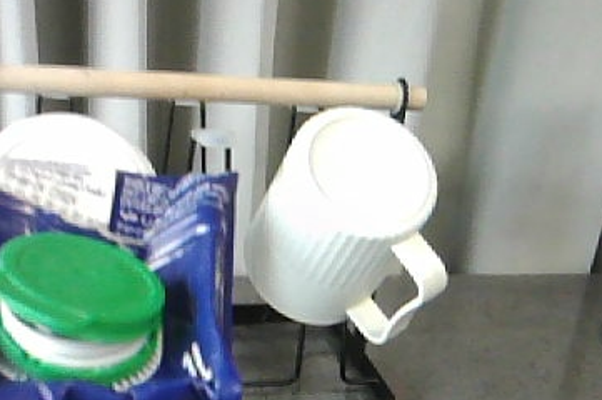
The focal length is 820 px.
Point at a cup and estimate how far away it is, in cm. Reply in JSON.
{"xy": [341, 215], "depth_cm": 38.1}
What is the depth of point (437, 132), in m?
0.651
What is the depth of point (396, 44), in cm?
56.7
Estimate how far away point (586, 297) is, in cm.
65.5
